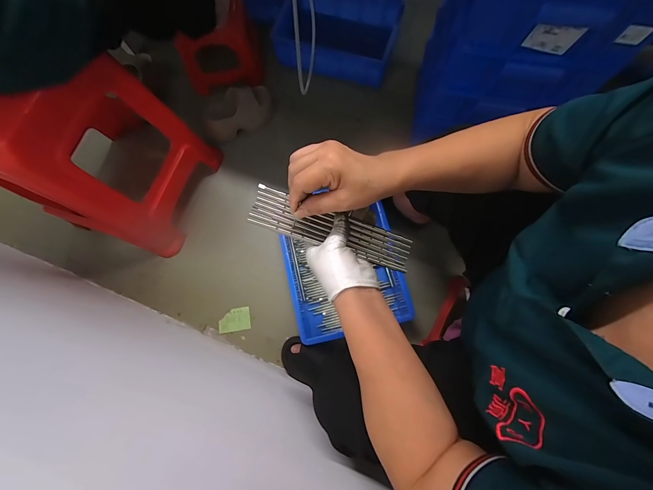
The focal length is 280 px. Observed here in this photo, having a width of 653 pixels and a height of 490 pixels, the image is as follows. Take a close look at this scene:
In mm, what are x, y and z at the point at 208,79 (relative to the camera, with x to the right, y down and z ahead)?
(-412, -581, 970)

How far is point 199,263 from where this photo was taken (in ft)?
2.834

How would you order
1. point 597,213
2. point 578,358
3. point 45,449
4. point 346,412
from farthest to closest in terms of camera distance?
point 346,412 → point 45,449 → point 597,213 → point 578,358

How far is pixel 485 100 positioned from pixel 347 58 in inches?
20.66

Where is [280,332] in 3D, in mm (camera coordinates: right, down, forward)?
(-134, 255, 809)

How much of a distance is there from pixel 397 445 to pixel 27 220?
3.888ft

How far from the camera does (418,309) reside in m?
0.822

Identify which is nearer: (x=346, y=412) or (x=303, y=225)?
(x=303, y=225)

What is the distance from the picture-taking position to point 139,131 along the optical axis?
0.908 m

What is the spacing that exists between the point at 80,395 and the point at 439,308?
80.0 cm

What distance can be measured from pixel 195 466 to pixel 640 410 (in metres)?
0.368

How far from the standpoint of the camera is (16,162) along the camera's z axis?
0.466 meters

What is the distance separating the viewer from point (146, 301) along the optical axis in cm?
83.5

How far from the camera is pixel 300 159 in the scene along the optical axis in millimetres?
305

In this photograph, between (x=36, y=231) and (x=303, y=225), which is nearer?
(x=303, y=225)

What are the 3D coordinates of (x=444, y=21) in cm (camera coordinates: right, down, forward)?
(32.8, -62.3, 77.2)

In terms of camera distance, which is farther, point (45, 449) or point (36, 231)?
point (36, 231)

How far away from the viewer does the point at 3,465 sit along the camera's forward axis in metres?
0.221

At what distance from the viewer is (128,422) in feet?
1.066

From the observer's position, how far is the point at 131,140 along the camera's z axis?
0.910 m

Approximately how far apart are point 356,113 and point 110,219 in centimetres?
80.2

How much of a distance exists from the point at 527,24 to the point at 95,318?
1023 millimetres

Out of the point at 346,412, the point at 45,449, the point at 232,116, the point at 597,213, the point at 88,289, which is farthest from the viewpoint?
the point at 232,116
